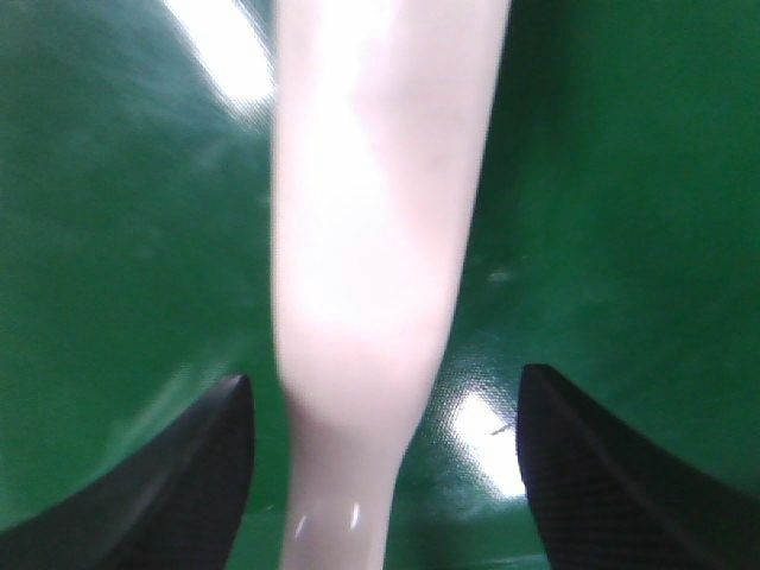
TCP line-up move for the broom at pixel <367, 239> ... left by 0.3 cm, up by 3.6 cm
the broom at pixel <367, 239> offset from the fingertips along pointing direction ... 0.6 cm
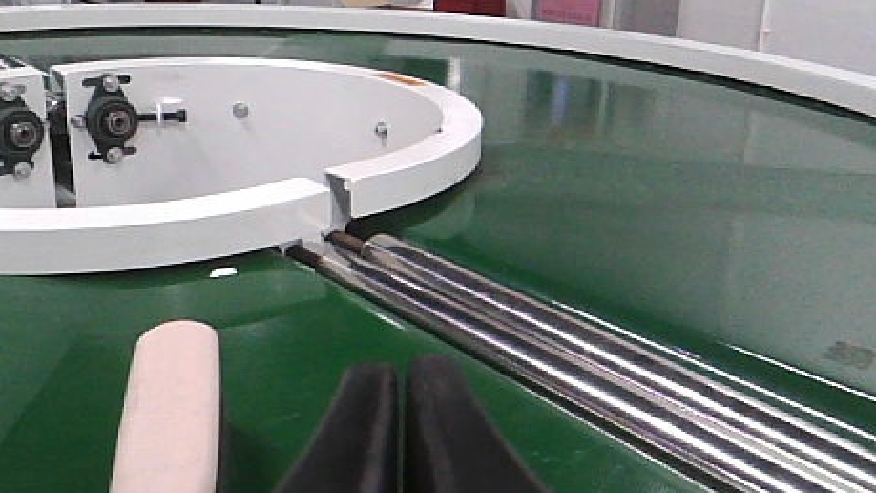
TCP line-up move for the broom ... left by 8.1 cm, down by 13.7 cm
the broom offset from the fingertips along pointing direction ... 18.1 cm
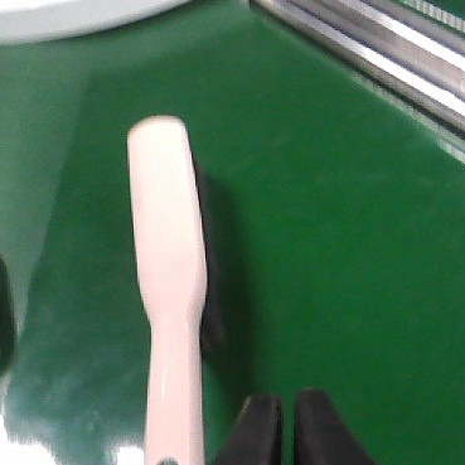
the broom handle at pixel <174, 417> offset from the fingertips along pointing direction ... 12.3 cm
